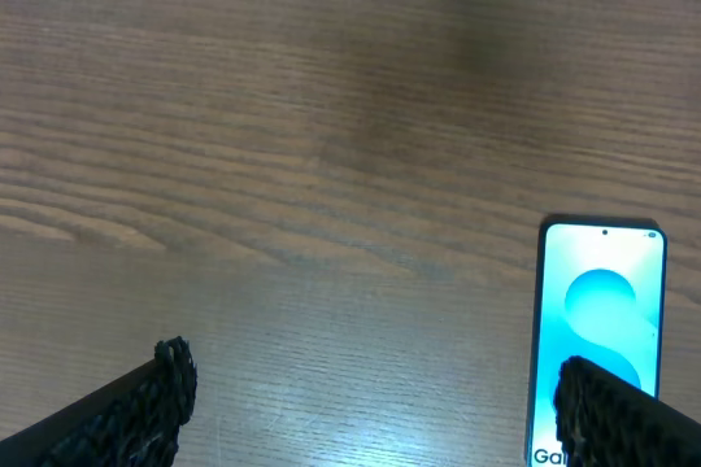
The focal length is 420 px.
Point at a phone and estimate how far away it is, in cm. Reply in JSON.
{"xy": [600, 270], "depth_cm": 25.7}
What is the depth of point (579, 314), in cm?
25.7
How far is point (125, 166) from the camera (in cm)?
27.2
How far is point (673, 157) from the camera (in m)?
0.266
